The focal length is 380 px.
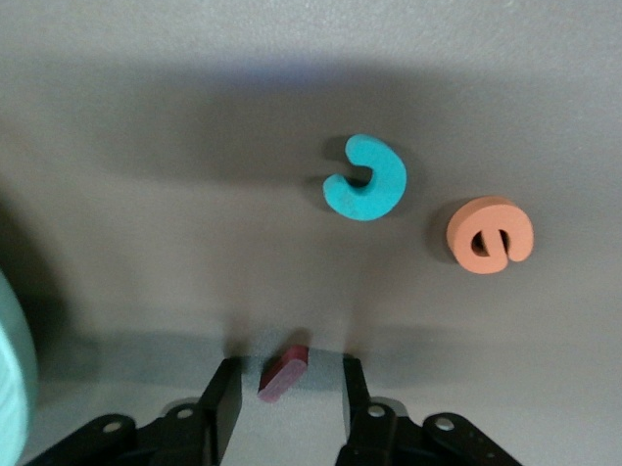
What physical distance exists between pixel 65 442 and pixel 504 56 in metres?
0.159

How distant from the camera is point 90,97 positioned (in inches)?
4.32

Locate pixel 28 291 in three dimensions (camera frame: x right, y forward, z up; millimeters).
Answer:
(-102, 137, -21)

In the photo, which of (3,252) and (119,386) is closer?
(3,252)

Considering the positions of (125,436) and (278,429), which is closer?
(125,436)

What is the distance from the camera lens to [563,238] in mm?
129

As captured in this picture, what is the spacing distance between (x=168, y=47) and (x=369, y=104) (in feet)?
0.190

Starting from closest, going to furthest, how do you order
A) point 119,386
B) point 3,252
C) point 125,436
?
1. point 125,436
2. point 3,252
3. point 119,386

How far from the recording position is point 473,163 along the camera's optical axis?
4.64 inches

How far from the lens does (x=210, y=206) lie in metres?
0.124

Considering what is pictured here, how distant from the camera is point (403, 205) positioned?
124 millimetres

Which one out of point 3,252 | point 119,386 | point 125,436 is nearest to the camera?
point 125,436

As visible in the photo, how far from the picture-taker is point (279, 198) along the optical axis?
12.3 cm

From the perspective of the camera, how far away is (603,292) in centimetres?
13.9

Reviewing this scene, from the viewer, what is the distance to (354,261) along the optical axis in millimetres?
133

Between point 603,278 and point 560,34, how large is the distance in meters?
0.087

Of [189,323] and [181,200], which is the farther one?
[189,323]

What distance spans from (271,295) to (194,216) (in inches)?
1.56

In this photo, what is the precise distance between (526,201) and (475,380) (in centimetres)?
8.1

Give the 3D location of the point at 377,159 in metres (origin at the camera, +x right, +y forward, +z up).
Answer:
(0.019, 0.110, 0.021)

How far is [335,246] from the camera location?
0.131 metres

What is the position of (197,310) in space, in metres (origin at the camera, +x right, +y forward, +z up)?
(-0.043, 0.143, -0.029)

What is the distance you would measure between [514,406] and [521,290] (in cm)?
6.3
